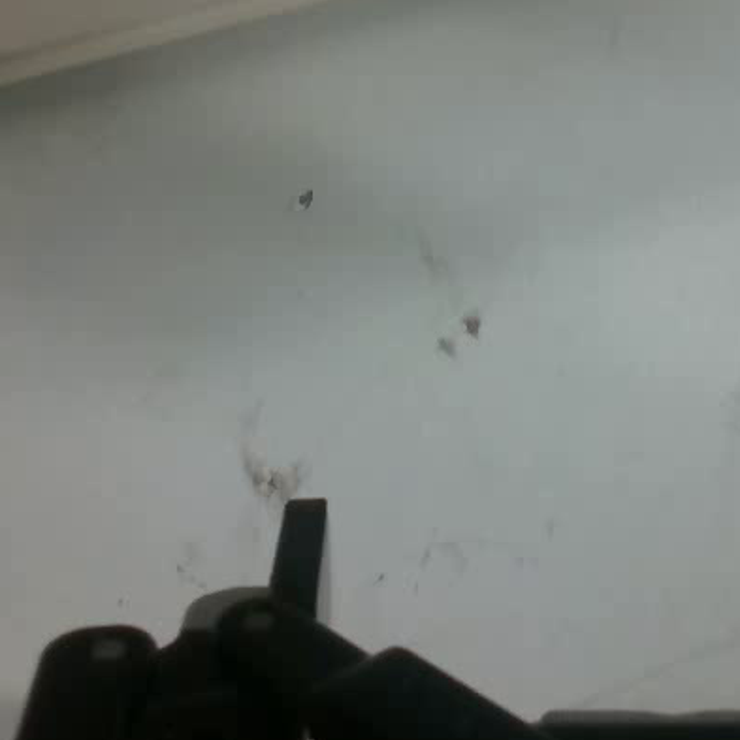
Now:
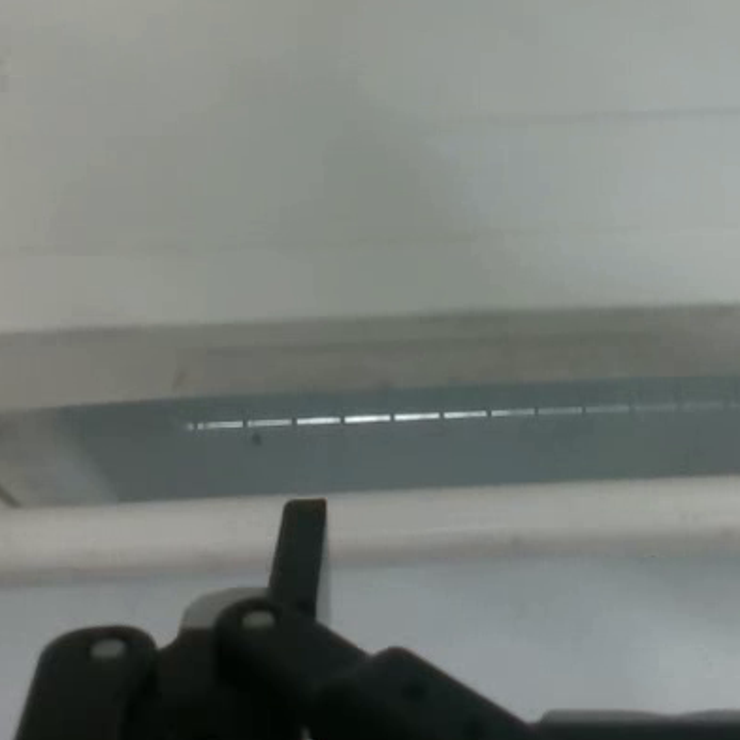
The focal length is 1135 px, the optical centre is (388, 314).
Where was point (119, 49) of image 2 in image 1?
out of view
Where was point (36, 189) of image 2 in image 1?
out of view
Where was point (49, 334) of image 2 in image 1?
out of view
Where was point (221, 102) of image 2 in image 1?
out of view
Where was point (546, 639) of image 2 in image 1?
[660, 59]
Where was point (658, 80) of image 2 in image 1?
out of view
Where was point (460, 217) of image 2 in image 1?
out of view
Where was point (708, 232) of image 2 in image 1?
out of view
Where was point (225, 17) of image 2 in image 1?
out of view
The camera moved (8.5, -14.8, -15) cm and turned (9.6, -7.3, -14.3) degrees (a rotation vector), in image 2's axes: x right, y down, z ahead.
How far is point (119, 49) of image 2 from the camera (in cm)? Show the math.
Match in image 1: out of view, so can't triangulate
Depth ≈ 29.7 cm
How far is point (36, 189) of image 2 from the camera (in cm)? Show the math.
Match in image 1: out of view, so can't triangulate
Depth ≈ 28.2 cm
